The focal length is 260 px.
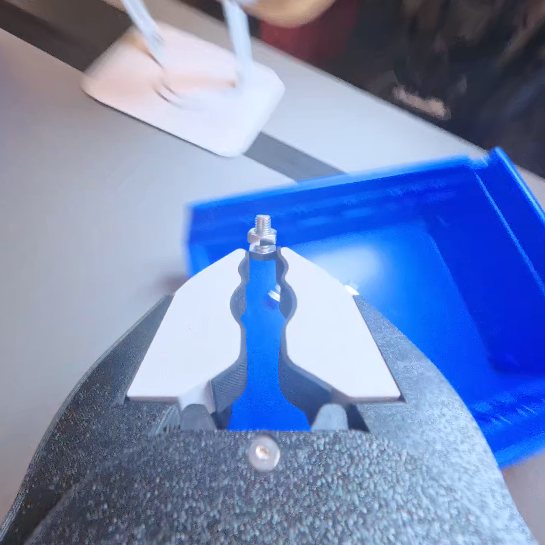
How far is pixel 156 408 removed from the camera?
6.1 cm

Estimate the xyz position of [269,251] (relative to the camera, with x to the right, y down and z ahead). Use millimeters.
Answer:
(-2, -10, 129)

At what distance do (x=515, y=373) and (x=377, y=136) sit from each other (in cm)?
31.9

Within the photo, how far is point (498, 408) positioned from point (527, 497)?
122 millimetres

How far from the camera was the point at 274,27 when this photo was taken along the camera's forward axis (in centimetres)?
121.0

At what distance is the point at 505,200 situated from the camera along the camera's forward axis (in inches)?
9.66

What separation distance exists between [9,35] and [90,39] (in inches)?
4.15

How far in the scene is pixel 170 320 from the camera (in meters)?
0.084

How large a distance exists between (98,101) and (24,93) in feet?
0.299

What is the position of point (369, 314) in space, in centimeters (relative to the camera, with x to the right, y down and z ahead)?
(3.2, 1.4, 8.9)

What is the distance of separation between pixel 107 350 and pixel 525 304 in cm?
38.0

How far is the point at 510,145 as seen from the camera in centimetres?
142.8

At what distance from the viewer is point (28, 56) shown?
0.340m

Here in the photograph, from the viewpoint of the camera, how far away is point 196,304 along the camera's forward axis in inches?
3.57

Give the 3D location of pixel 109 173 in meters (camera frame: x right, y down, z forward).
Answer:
(-0.193, -0.117, 0.302)

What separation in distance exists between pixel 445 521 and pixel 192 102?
0.418 meters

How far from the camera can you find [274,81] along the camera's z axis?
37.4 centimetres

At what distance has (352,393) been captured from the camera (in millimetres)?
65
